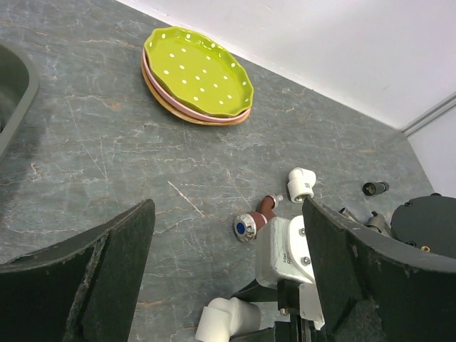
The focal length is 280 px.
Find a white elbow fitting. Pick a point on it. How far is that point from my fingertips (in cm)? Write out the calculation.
Where the fingertips would meet: pixel (228, 207), depth ≈ 14.9 cm
White elbow fitting: pixel (301, 178), depth ≈ 45.8 cm
Forward = object depth − fingertip depth = 45.8 − 14.9 = 30.9 cm
Right of the fingertips ≈ 11.6 cm
Down from the fingertips ≈ -0.8 cm
Total distance = √(forward² + right² + down²) = √(30.9² + 11.6² + (-0.8)²) = 33.0 cm
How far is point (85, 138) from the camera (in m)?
0.347
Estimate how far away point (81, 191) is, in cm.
31.2
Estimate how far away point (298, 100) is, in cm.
66.0
